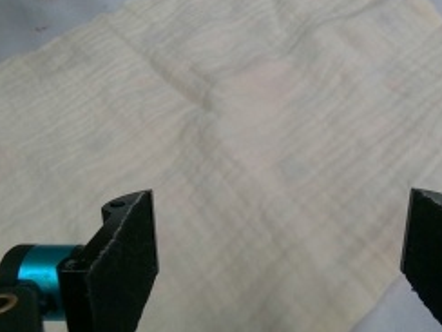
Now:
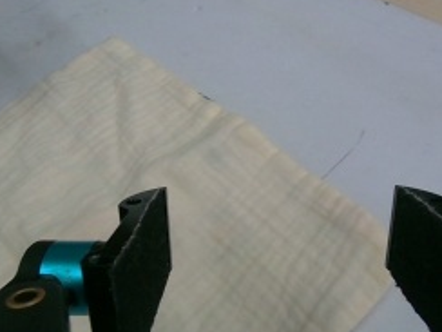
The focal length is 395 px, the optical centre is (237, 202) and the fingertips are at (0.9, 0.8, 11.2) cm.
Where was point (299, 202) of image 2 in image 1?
out of view
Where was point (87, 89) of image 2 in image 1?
out of view
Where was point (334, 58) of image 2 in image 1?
out of view
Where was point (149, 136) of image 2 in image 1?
[311, 8]
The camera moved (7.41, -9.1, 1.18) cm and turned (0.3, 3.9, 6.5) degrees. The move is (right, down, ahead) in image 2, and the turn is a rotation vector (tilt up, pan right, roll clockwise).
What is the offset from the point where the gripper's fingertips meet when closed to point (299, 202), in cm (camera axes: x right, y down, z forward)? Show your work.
Same point in image 1: out of view, so can't triangulate
Depth by eye ≈ 21.4 cm
Right of the camera = (x − centre x) × depth ÷ focal length = (299 − 237) × 21.4 ÷ 395 = 3.4 cm
Down from the camera = (y − centre y) × depth ÷ focal length = (202 − 202) × 21.4 ÷ 395 = 0.0 cm
From the fingertips = (right, down, depth) − fingertips = (3.4, 0.0, 21.4) − (0.9, 0.8, 11.2) = (2.5, -0.8, 10.2) cm
If I closed now, would that point be between the fingertips? no
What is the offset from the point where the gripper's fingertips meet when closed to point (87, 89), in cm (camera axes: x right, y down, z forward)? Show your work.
Same point in image 1: out of view, so can't triangulate
Depth by eye ≈ 29.4 cm
Right of the camera = (x − centre x) × depth ÷ focal length = (87 − 237) × 29.4 ÷ 395 = -11.2 cm
Down from the camera = (y − centre y) × depth ÷ focal length = (89 − 202) × 29.4 ÷ 395 = -8.4 cm
From the fingertips = (right, down, depth) − fingertips = (-11.2, -8.4, 29.4) − (0.9, 0.8, 11.2) = (-12.1, -9.2, 18.2) cm
If I closed now, would that point be between the fingertips? no
